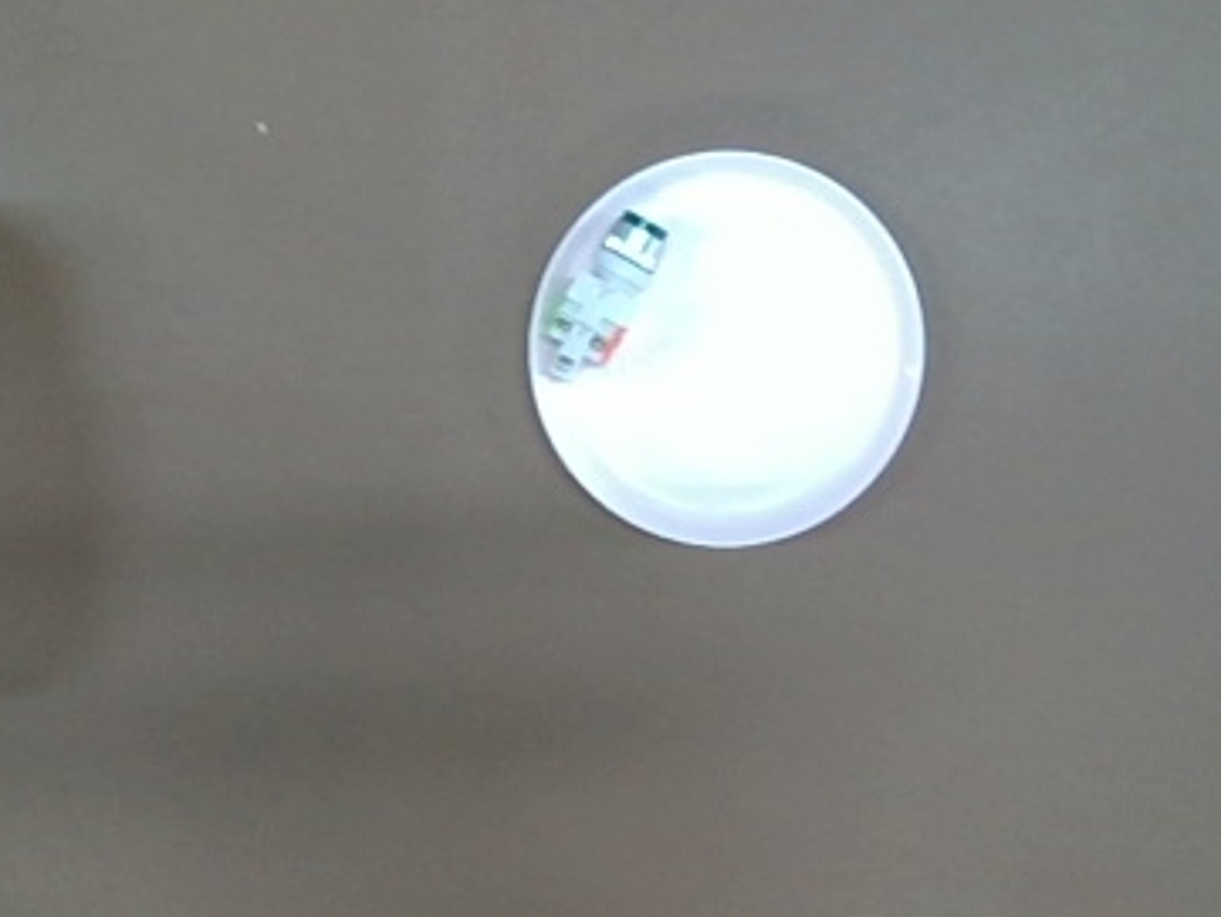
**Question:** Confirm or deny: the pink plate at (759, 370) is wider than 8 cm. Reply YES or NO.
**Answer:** YES

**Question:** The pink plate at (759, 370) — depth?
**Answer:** 62.9 cm

